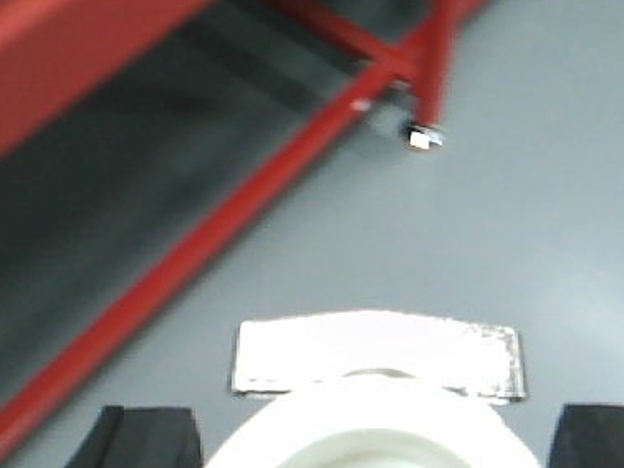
**Question:** Give the 3D distance separating pixel (431, 425) and pixel (396, 253).
**Answer:** 1.22 m

**Question:** I want to know how far pixel (373, 121) is from the camera.
**Answer:** 1.51 m

**Question:** Given pixel (100, 392) and pixel (527, 10), return the one closer to the camera.
**Answer:** pixel (100, 392)

**Question:** In this image, is pixel (417, 401) over 0.3 m away from the camera?
**Answer:** no

**Question:** What's the range from the camera to pixel (431, 425)?
**Answer:** 0.11 m

**Question:** distance camera pixel (467, 62)
**Answer:** 1.59 m

**Question:** Between pixel (100, 392) and pixel (373, 121), how far is it?
**Answer:** 0.68 m

